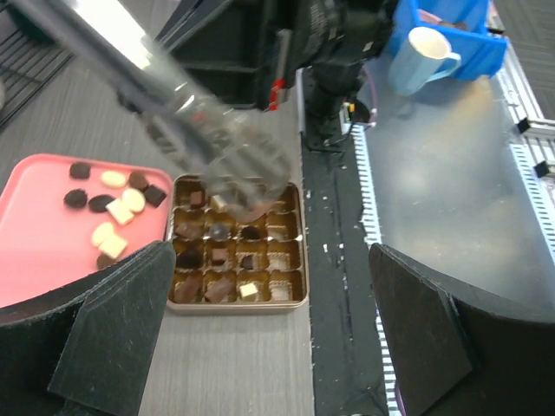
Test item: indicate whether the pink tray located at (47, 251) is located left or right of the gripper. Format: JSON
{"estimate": "left"}
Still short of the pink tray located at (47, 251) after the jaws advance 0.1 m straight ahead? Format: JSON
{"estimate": true}
